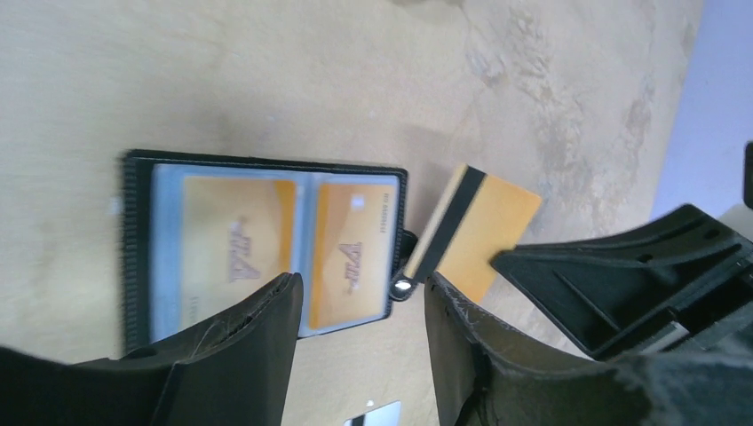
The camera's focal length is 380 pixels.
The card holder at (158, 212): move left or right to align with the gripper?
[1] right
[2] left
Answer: [1]
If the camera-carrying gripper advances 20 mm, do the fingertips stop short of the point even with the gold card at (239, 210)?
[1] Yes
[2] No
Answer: [1]
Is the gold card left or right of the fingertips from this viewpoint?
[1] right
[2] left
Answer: [2]
